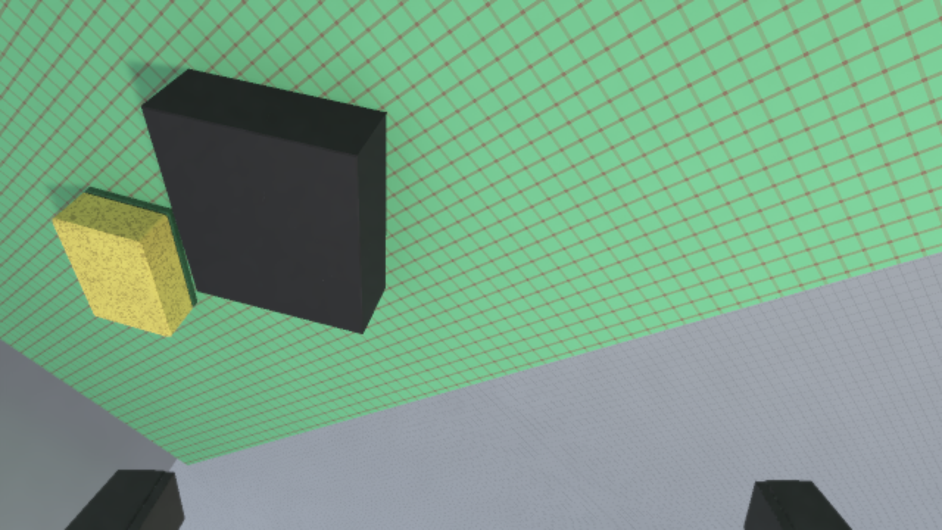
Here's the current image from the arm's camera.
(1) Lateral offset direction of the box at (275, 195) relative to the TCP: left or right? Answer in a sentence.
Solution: The box at (275, 195) lies to the gripper's left.
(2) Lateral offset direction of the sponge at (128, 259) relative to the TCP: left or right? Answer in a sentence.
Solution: The sponge at (128, 259) lies to the gripper's left.
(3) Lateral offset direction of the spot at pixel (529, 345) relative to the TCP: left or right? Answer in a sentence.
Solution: The spot at pixel (529, 345) lies to the gripper's right.
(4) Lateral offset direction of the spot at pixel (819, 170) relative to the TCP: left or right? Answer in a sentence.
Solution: The spot at pixel (819, 170) lies to the gripper's right.
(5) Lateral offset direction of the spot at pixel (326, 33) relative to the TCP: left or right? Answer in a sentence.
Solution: The spot at pixel (326, 33) lies to the gripper's left.
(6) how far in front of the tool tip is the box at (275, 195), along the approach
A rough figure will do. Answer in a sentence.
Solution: Along the tool axis, the box at (275, 195) sits beyond the tool tip by 23 centimetres.
